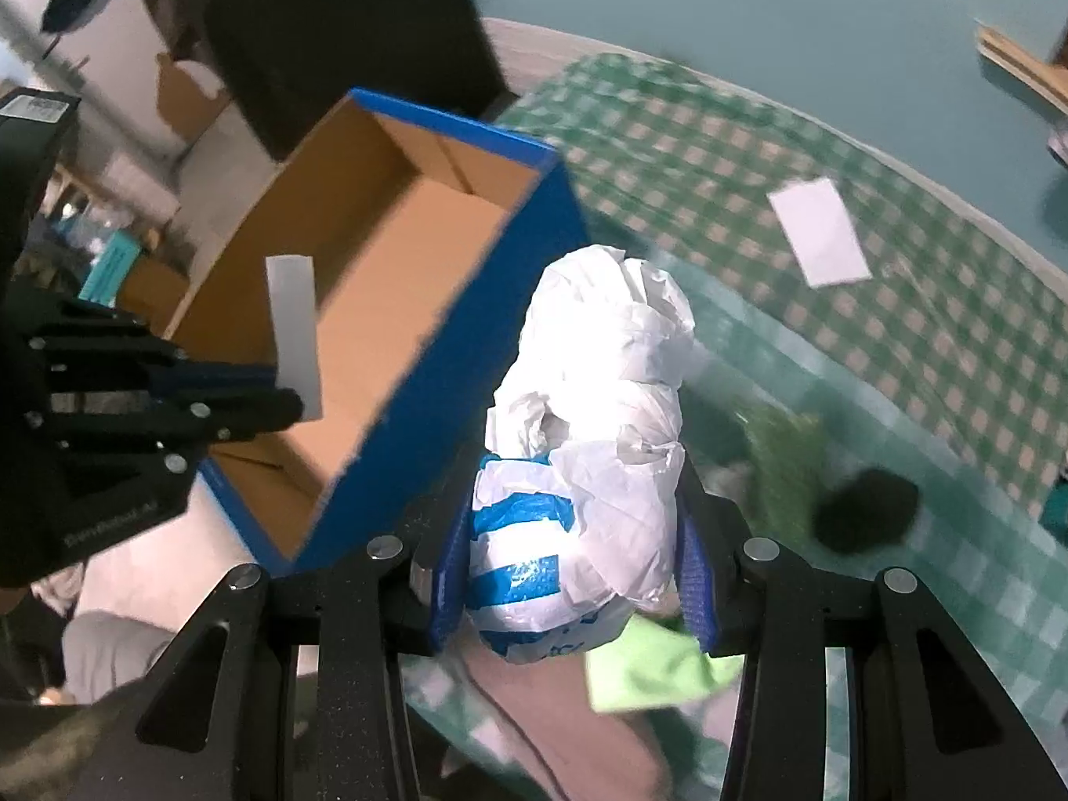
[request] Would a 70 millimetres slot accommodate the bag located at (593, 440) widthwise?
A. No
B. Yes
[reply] B. Yes
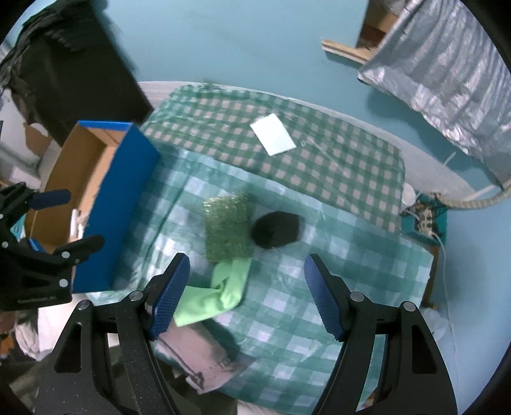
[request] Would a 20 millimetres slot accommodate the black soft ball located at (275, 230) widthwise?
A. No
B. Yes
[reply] A. No
